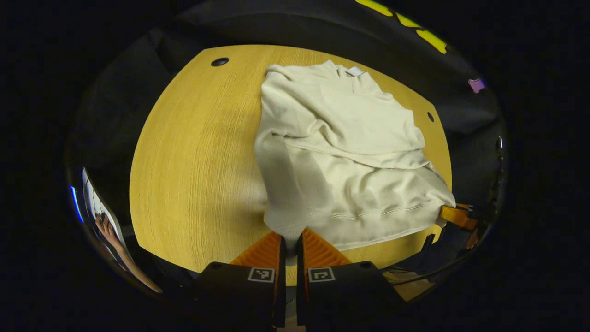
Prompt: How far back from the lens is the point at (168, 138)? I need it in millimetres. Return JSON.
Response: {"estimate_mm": 184}

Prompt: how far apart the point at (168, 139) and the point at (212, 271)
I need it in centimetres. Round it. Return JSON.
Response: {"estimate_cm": 25}

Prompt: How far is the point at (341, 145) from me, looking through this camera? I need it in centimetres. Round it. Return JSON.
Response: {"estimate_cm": 18}

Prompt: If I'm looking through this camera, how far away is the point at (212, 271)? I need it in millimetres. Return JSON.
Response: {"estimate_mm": 54}

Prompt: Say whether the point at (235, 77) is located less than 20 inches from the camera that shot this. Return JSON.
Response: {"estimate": true}

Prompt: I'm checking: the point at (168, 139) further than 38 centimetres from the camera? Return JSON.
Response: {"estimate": false}

